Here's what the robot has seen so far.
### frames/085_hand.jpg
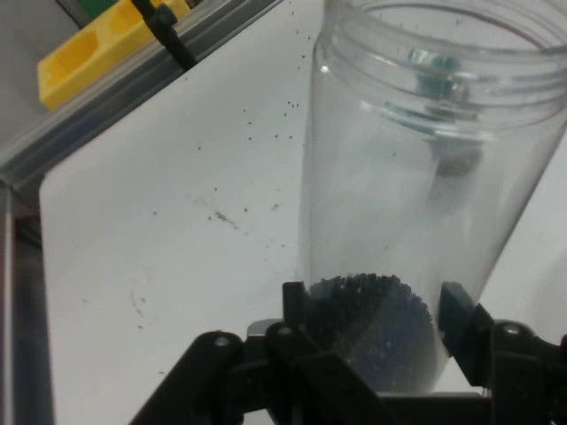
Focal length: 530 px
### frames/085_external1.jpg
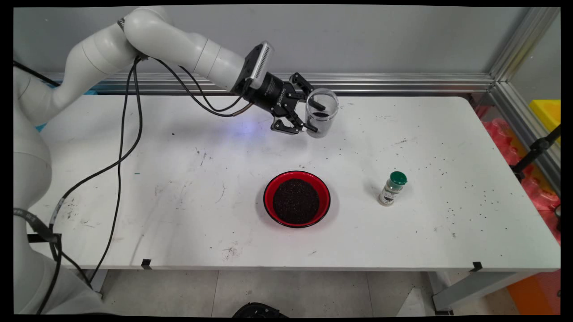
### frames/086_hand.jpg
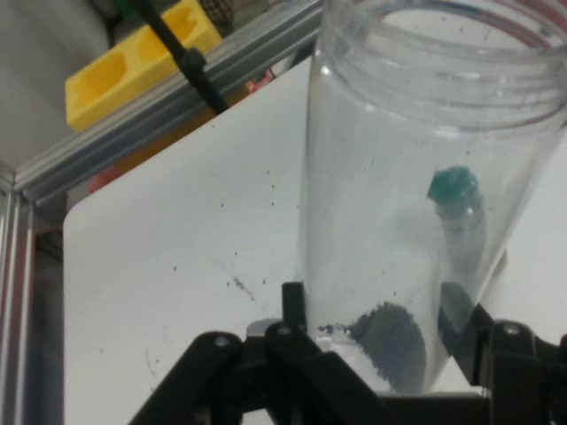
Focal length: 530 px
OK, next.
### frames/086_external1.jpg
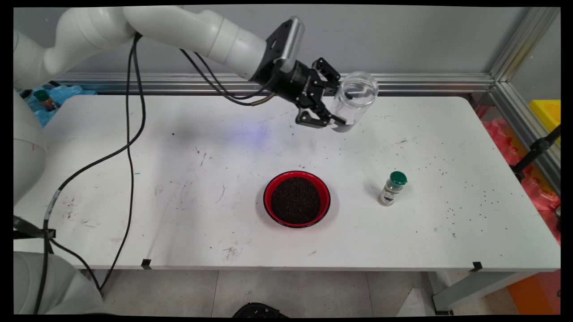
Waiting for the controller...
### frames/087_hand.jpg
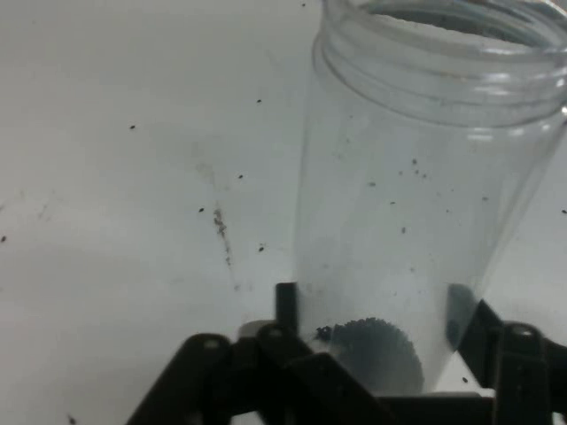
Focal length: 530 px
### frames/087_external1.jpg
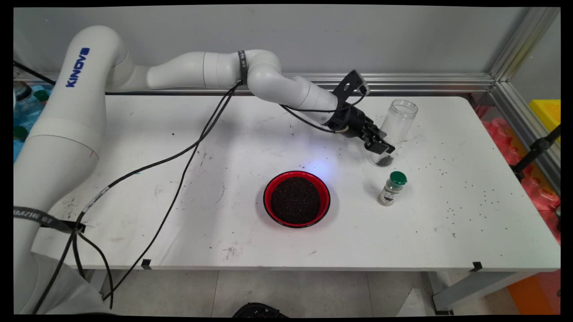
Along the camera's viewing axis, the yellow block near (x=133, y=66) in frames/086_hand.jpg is 0.95 metres out.
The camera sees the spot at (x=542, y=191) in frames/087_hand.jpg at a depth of 0.36 metres.
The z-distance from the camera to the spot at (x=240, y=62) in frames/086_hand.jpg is 0.89 metres.
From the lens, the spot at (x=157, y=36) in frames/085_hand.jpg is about 0.77 metres away.
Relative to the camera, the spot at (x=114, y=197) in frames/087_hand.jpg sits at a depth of 0.30 metres.
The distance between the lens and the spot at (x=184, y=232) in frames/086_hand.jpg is 0.62 metres.
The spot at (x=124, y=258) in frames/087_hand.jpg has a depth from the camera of 0.27 metres.
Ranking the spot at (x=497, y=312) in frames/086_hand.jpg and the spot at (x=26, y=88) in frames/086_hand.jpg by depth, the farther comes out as the spot at (x=26, y=88) in frames/086_hand.jpg.
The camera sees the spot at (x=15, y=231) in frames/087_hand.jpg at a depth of 0.28 metres.
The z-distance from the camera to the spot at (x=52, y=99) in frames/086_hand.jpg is 1.44 metres.
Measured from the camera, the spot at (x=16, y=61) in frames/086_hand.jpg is 1.37 metres away.
